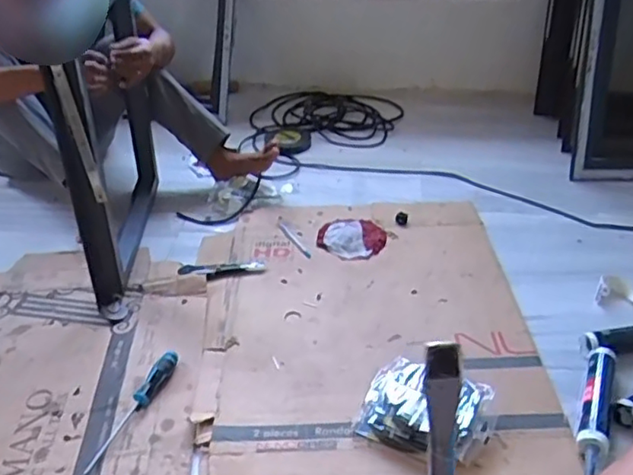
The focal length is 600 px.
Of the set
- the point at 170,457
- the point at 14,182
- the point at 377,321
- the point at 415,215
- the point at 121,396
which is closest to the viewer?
the point at 170,457

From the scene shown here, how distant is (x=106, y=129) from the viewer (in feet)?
5.353

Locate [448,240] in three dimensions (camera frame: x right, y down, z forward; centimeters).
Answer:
(31.0, 0.6, 139.4)

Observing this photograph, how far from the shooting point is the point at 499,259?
1.335 metres

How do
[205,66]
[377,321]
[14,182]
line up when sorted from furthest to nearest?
[205,66]
[14,182]
[377,321]

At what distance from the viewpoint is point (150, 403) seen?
1060 millimetres

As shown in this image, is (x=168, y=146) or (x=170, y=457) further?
(x=168, y=146)

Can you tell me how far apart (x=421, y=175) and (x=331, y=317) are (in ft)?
1.983

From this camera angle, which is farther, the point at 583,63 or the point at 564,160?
the point at 564,160

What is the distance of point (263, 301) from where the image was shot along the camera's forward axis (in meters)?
1.257

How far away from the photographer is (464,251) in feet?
4.449

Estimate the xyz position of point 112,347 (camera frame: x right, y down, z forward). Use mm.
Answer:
(-387, 209, 1171)

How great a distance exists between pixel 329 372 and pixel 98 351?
0.440 metres

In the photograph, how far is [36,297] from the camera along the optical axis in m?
1.296

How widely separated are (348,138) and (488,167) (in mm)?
458

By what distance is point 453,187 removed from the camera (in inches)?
63.52

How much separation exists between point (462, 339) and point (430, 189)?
553 mm

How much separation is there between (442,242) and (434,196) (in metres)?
0.224

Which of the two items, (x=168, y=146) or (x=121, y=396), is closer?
(x=121, y=396)

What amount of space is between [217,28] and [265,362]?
1322mm

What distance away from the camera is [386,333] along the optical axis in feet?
3.852

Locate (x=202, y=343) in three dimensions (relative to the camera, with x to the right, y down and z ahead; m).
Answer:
(-0.215, 0.202, 1.158)

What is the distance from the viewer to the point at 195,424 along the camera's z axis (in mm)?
998
